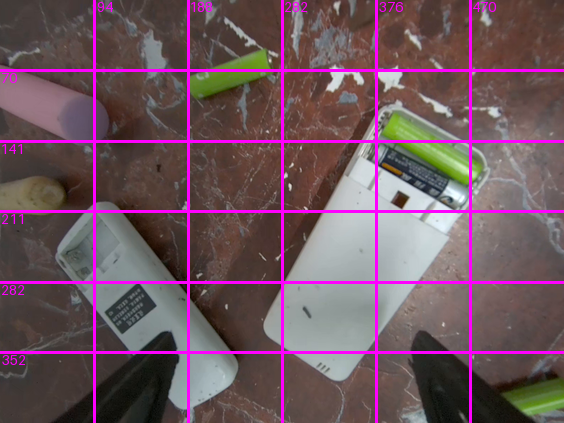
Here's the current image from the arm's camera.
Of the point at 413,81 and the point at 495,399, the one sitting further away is the point at 413,81.
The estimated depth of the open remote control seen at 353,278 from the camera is 11.3 cm.
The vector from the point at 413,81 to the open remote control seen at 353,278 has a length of 9.0 cm.
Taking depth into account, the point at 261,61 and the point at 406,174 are 8.2 cm apart.
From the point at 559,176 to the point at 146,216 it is 21.7 cm.
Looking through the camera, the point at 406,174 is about 10.3 cm away.
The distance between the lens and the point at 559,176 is 9.8 cm.
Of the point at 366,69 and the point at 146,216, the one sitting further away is the point at 146,216.
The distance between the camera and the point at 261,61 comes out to 11.1 cm.
